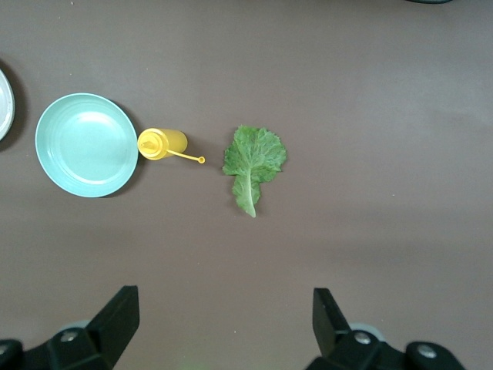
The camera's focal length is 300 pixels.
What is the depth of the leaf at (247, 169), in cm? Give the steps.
Actual span ≈ 13.8 cm
Edges: (234, 194), (269, 131)
Span in the image = √((269 - 234)² + (194 - 131)²) = 72 px
Distance from the camera = focal length × actual span / span in the image = 300 × 13.8 / 72 = 57.5 cm
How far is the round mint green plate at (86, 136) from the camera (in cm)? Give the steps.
Actual span ≈ 19.8 cm
Edges: (86, 93), (86, 196)
Span in the image = 196 - 93 = 103 px
Distance from the camera = focal length × actual span / span in the image = 300 × 19.8 / 103 = 57.7 cm
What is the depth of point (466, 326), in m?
0.646
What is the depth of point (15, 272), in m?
0.641
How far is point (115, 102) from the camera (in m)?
0.576
